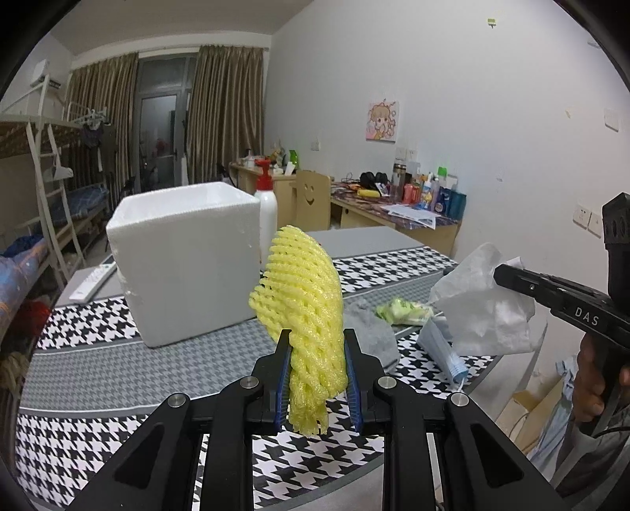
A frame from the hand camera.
Input: How much farther from the viewer is the surface at (x=199, y=182) than the surface at (x=235, y=414)? Measure in cm. Just the number.
Output: 309.0
Input: Checking: how far is the surface at (x=491, y=348) from my camera right now? Measure in cm. Just the number.
Output: 17.2
Input: Farther one, the surface at (x=333, y=178) or the surface at (x=266, y=454)?
Output: surface at (x=333, y=178)
